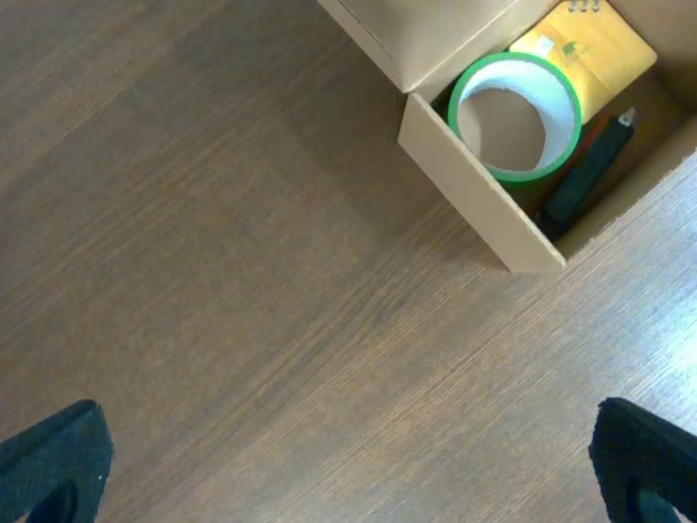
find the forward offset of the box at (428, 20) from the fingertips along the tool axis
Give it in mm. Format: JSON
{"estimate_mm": 245}
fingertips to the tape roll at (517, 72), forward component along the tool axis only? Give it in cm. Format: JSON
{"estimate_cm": 30.1}
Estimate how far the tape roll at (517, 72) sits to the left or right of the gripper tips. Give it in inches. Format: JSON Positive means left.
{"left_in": -4.5}
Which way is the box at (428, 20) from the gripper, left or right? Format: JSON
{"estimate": "right"}
